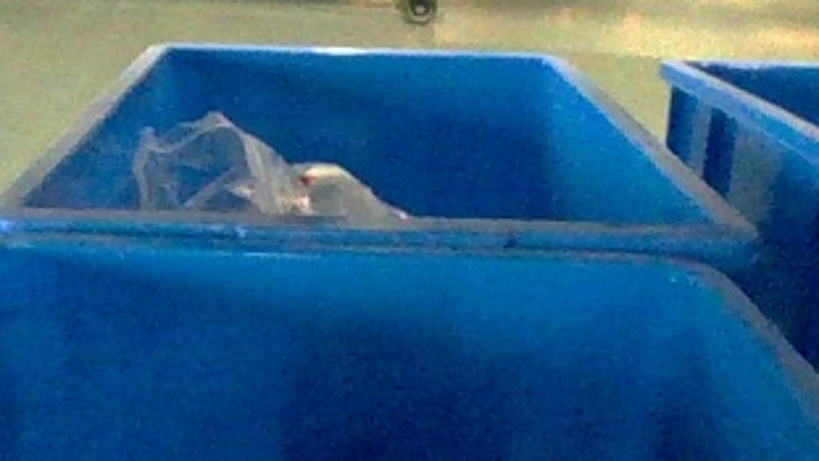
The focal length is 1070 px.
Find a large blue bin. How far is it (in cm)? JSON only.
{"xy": [575, 180], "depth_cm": 76.7}
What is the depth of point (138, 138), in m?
0.73
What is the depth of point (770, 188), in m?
0.69
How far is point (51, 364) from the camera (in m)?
0.46
